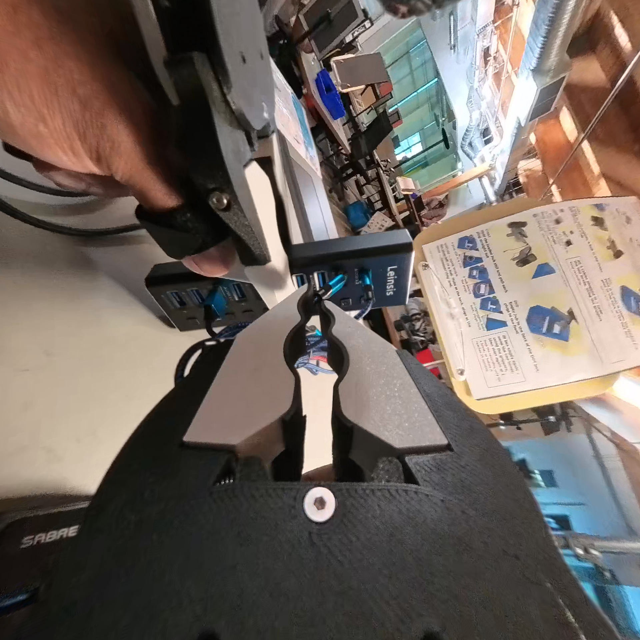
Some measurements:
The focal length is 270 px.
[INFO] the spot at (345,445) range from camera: 77 millimeters
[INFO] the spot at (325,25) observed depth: 1520 millimeters
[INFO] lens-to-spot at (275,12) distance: 1569 millimeters
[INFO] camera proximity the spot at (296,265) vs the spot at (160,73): the spot at (160,73)
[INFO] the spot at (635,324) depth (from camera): 420 millimeters
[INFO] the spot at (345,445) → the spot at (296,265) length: 111 millimeters
